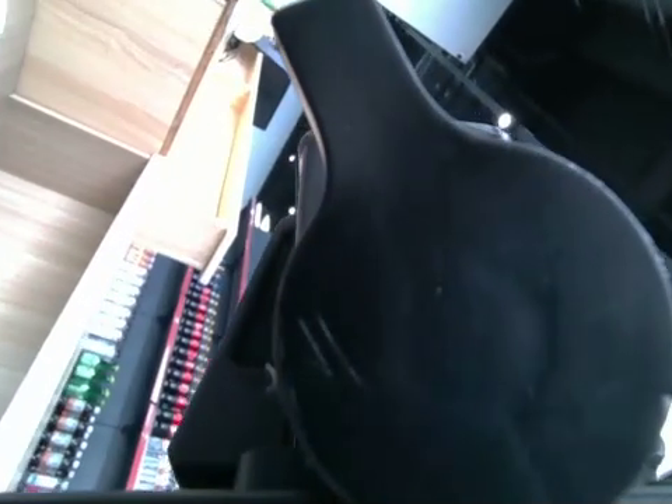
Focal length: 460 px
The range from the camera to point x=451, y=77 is 383.3 cm.
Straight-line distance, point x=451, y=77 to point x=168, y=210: 349.7 cm.
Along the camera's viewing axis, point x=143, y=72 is 75.9 cm out.
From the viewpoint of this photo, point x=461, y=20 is 357.3 cm away.
